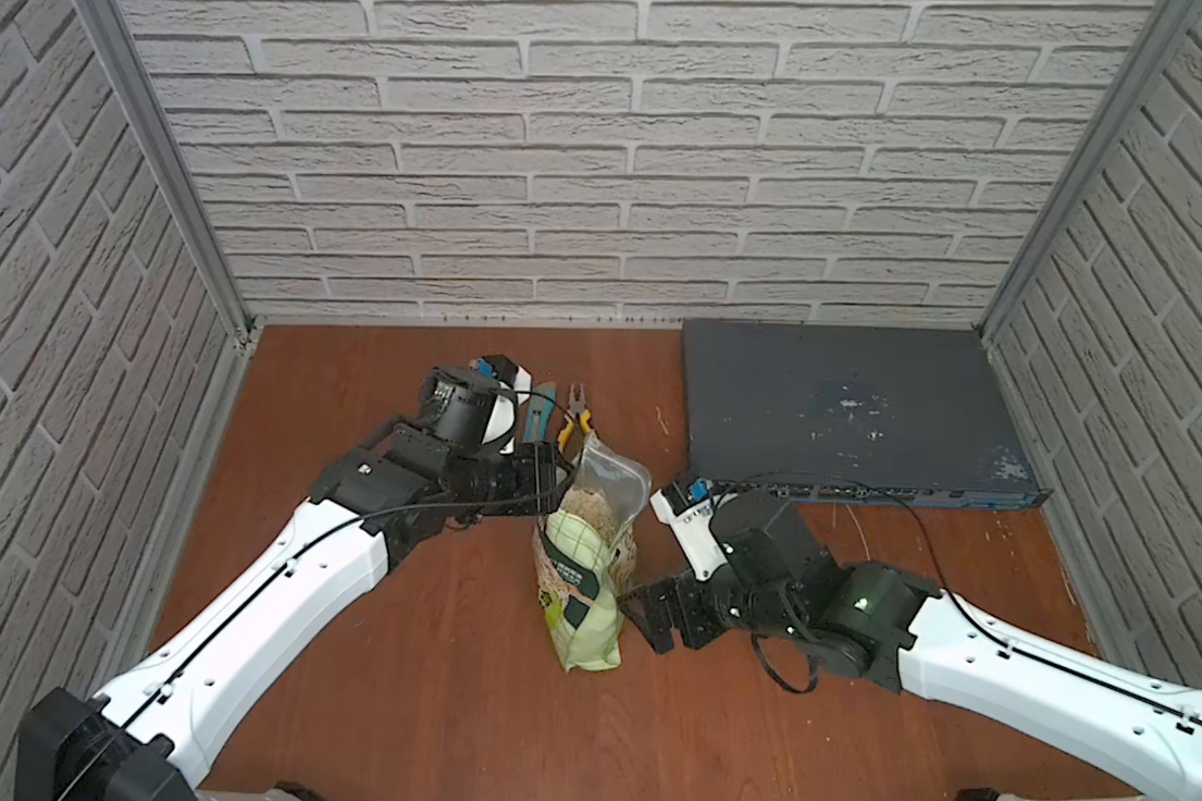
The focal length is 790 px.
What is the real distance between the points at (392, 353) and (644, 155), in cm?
49.6
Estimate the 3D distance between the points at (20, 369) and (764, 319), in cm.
99.0
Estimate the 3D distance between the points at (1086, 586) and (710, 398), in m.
0.534
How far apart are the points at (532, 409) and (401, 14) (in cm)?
51.9
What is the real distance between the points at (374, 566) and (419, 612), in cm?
42.8
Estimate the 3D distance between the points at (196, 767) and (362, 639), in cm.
49.0
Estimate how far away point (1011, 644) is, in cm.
51.5
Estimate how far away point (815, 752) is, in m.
0.839
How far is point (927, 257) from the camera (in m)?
1.178
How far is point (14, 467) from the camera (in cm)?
77.0
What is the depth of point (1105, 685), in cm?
47.7
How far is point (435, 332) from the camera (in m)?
1.248
